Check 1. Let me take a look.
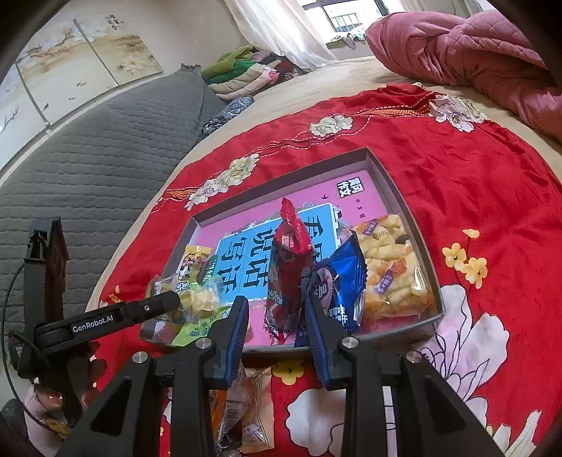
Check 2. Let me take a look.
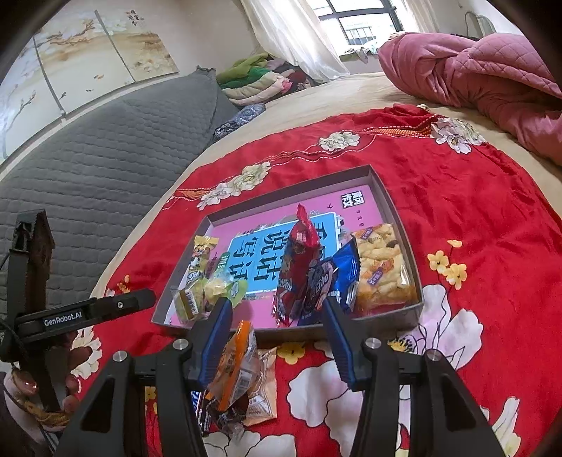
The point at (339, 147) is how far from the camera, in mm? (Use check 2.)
400 millimeters

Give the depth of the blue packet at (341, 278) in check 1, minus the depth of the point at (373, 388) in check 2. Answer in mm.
68 millimeters

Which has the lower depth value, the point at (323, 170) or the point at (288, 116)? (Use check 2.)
The point at (323, 170)

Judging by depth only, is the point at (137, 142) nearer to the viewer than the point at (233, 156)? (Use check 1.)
No

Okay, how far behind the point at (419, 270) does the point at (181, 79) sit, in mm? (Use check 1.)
992 millimeters

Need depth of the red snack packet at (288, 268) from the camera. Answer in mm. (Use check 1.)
126 millimeters

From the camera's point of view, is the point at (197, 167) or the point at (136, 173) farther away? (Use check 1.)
The point at (136, 173)

